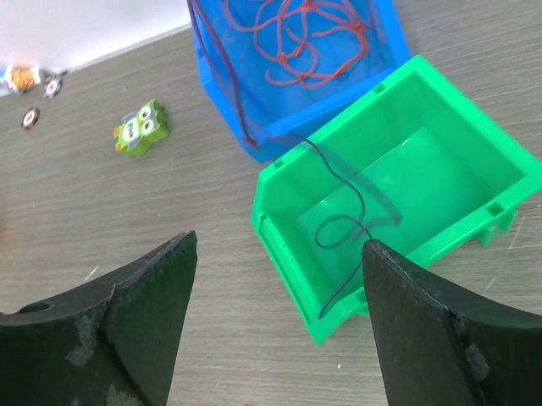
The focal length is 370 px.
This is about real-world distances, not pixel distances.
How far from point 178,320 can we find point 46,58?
64.9 centimetres

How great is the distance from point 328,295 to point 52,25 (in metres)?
0.558

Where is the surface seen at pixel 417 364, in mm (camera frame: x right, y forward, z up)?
(36, 88, -40)

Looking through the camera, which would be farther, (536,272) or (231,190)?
(231,190)

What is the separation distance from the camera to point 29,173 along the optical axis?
0.563 m

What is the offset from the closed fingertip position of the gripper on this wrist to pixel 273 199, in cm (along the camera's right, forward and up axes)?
(0.0, 14.9, 2.0)

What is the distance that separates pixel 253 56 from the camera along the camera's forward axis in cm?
40.2

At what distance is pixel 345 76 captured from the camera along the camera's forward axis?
14.10 inches

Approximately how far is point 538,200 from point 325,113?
171 mm

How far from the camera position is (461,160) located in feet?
0.911

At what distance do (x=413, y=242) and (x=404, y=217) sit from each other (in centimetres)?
2.2

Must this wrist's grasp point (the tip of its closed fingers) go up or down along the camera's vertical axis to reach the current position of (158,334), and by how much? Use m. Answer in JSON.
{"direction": "down", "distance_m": 0.022}

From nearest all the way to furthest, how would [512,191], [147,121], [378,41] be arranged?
[512,191] < [378,41] < [147,121]

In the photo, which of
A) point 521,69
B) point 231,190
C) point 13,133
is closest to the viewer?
point 521,69

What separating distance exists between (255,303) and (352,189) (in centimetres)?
13.4

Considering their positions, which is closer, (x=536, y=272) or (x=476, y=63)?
(x=536, y=272)

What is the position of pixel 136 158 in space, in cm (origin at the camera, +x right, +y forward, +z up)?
(-16.8, 46.6, 5.6)

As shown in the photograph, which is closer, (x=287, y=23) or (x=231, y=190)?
(x=231, y=190)

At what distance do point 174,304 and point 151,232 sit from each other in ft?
1.013

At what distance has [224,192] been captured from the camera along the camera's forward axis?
0.387 metres

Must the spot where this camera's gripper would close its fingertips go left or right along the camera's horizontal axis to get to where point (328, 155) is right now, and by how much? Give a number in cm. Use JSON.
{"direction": "right", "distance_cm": 4.2}

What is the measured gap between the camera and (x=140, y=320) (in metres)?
0.095

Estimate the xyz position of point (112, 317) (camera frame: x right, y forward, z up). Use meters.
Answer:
(-0.034, 0.080, -0.025)

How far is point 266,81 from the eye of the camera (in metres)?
0.396

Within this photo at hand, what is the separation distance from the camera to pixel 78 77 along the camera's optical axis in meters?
0.589

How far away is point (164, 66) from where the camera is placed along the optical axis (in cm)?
49.9

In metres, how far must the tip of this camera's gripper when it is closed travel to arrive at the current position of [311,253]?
0.173
